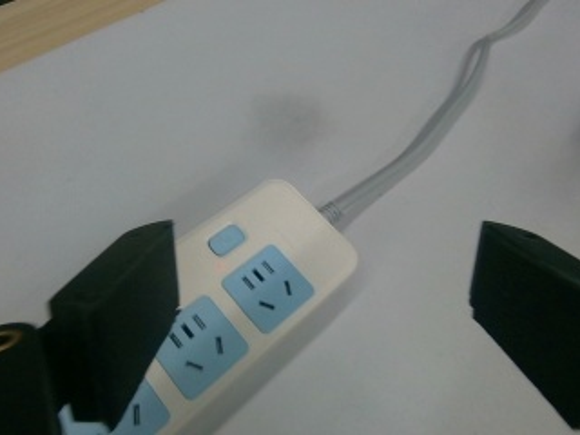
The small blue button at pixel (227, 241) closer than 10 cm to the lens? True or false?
False

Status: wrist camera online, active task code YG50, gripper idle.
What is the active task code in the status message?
The active task code is YG50.

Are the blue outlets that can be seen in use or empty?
They look empty.

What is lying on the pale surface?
A white power strip with a grey cable is lying on it.

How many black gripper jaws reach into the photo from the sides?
Two jaws.

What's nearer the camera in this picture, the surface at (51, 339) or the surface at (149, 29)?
surface at (51, 339)

